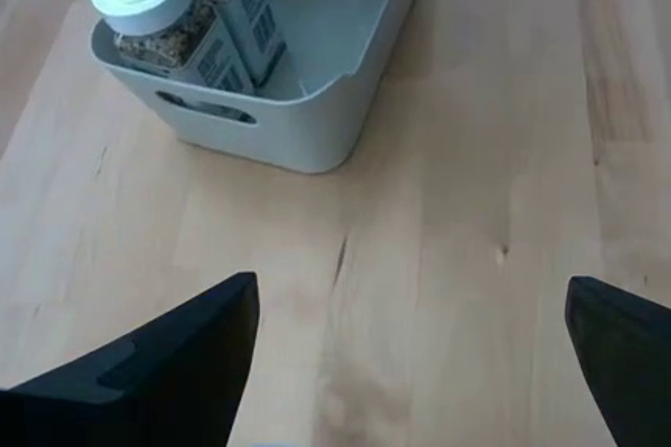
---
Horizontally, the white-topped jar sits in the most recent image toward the left.
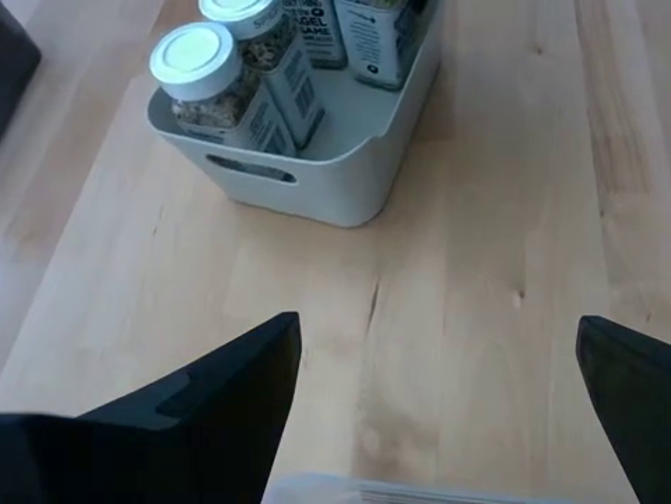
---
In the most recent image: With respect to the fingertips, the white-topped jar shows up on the left side of the frame.
